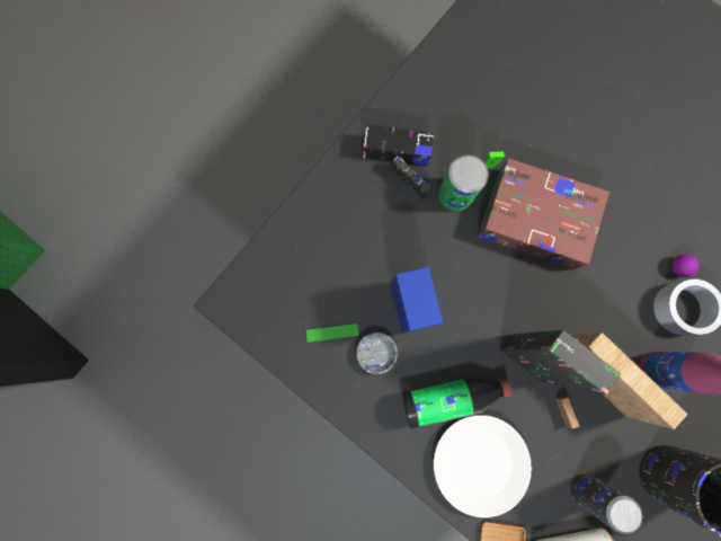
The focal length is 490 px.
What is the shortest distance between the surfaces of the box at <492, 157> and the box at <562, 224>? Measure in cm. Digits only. 0.8
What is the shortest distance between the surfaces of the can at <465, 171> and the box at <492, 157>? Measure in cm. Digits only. 4.3
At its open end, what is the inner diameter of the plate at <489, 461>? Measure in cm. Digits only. 16.2
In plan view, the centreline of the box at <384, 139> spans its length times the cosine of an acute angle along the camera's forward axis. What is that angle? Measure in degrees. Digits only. 81
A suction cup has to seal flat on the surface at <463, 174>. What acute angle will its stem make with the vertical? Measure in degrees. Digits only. 0
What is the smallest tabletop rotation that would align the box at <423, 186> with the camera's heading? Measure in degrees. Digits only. 44
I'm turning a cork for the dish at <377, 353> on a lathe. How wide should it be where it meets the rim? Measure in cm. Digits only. 6.7
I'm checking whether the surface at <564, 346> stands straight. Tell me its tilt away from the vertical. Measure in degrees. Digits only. 90
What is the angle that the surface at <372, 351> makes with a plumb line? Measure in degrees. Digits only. 90
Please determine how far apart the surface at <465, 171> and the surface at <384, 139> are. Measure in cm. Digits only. 17.3
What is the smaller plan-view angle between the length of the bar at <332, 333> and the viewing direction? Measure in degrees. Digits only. 84
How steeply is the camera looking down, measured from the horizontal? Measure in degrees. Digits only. 81
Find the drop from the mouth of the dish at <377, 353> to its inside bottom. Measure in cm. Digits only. 1.5
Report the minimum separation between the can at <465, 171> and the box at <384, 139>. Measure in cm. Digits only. 4.5
